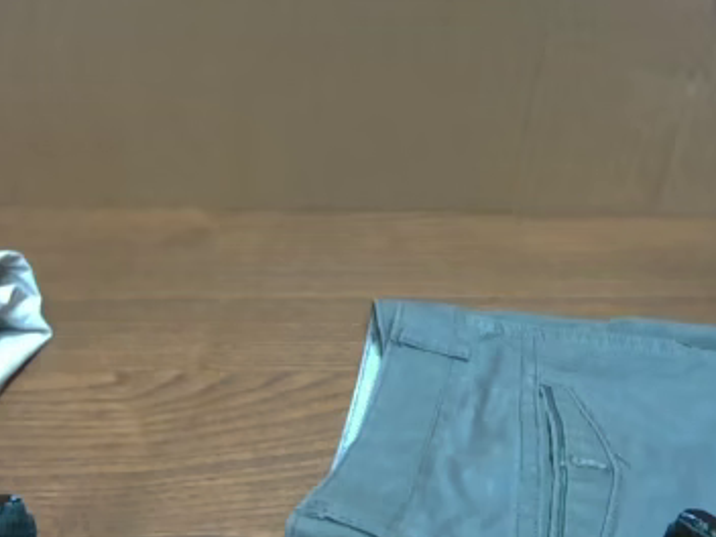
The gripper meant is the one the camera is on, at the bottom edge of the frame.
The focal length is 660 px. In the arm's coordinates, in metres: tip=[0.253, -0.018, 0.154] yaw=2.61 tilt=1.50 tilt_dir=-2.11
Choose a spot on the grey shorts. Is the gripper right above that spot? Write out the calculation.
Grey shorts: at (546, 430)
Going straight down, the gripper lands: below the picture
Offset right in the picture ≈ 0.119 m
Offset up in the picture ≈ 0.212 m
Picture right, in the arm's axes = (cos(yaw), sin(yaw)) = (cos(2.61), sin(2.61)) = (-0.862, 0.507)
Picture up, in the arm's axes = (-sin(yaw), cos(yaw)) = (-0.507, -0.862)
Move = offset right * picture right + offset up * picture up = 0.119 * (-0.862, 0.507) + 0.212 * (-0.507, -0.862) = (-0.210, -0.122) m
New position = tip + move = (0.253, -0.018) + (-0.210, -0.122) = (0.043, -0.140) m
Length of the move = sqrt((-0.210)^2 + (-0.122)^2) = 0.243 m
Lined up (within 0.02 m)? 0.243 >= 0.02, so no
